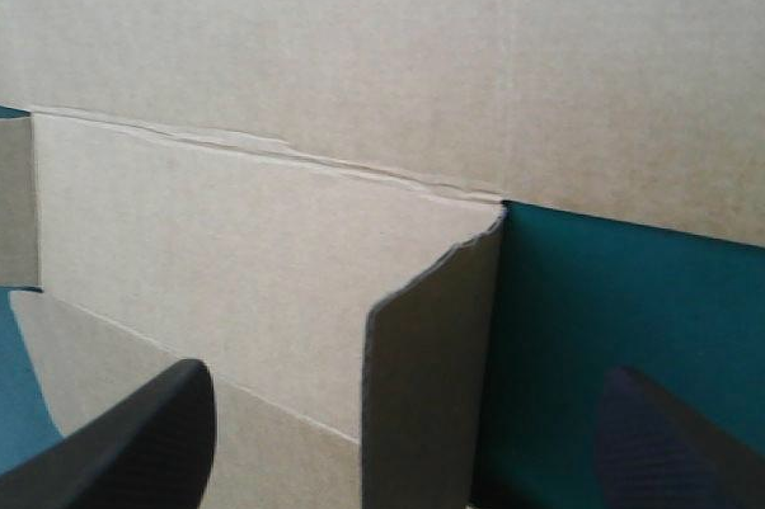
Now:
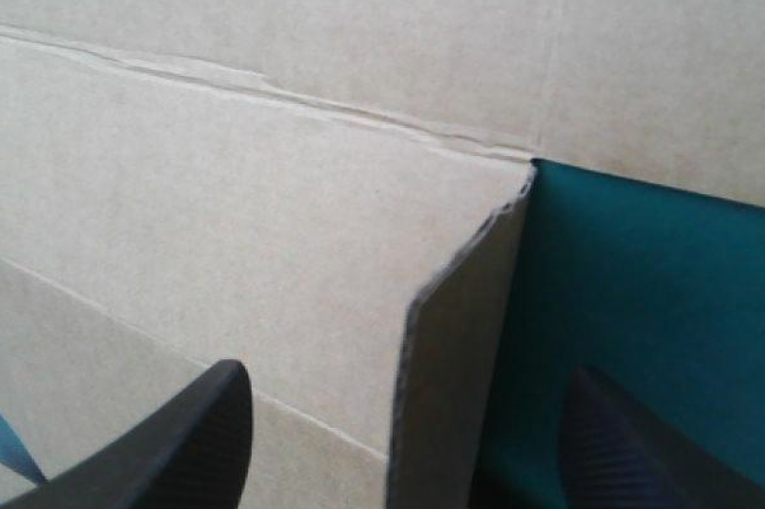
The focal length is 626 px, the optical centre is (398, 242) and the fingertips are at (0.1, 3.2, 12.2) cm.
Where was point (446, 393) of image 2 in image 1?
[421, 389]
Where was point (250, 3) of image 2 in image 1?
[274, 85]
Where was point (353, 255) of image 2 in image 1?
[365, 287]
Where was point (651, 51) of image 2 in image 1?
[582, 112]
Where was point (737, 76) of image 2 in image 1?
[649, 129]
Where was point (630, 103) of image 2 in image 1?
[572, 153]
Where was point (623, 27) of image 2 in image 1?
[559, 94]
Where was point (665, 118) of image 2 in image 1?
[599, 164]
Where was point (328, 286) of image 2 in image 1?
[345, 315]
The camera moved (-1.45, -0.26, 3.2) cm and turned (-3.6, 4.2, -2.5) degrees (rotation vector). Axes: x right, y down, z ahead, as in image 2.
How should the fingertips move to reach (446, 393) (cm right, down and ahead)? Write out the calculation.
Match in image 1: (421, 389)
Lens distortion: small
Corrected for the turn = (421, 389) rotated by (3.6, -4.2, 2.5) degrees = (370, 348)
Parallax in x = 370 - 446 = -76 px
Pixels from centre = 370 - 398 = -28 px
Depth = (focal length * move right - pixels from centre * move ahead) / parallax = (626 * (-1.45) - (-28) * 3.2) / (-76) = (-907.7 - (-89.6)) / (-76) = -818.1 / (-76) = 10.8 cm
Right of the camera = (x - centre x) * depth / focal length = (446 - 398) * 10.8 / 626 = 0.8 cm
Down from the camera = (y - centre y) * depth / focal length = (393 - 242) * 10.8 / 626 = 2.6 cm
Offset = (right, down, depth) - fingertips = (0.8, 2.6, 10.8) - (0.1, 3.2, 12.2) = (0.7, -0.6, -1.4) cm
Between the fingers? maybe
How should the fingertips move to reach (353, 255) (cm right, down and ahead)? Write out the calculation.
Match in image 1: (365, 287)
Lens distortion: small
Corrected for the turn = (365, 287) rotated by (3.6, -4.2, 2.5) degrees = (318, 245)
Parallax in x = 318 - 353 = -35 px
Pixels from centre = 318 - 398 = -80 px
Depth = (focal length * move right - pixels from centre * move ahead) / parallax = (626 * (-1.45) - (-80) * 3.2) / (-35) = (-907.7 - (-256)) / (-35) = -651.7 / (-35) = 18.6 cm
Right of the camera = (x - centre x) * depth / focal length = (353 - 398) * 18.6 / 626 = -1.3 cm
Down from the camera = (y - centre y) * depth / focal length = (255 - 242) * 18.6 / 626 = 0.4 cm
Offset = (right, down, depth) - fingertips = (-1.3, 0.4, 18.6) - (0.1, 3.2, 12.2) = (-1.4, -2.8, 6.4) cm
Between the fingers? no
